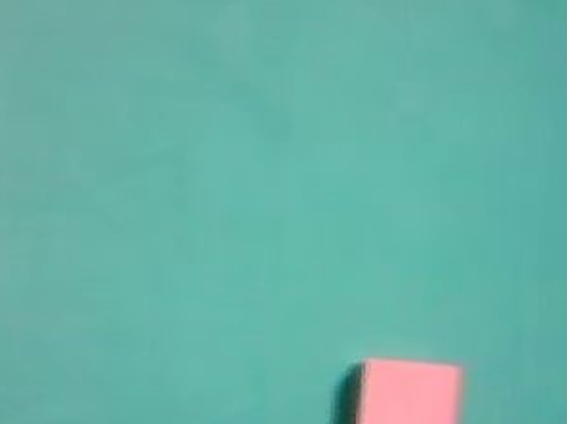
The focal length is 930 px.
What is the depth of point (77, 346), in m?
0.31
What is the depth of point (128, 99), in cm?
32.5
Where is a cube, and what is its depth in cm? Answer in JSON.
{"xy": [408, 413], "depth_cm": 29.1}
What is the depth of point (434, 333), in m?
0.33
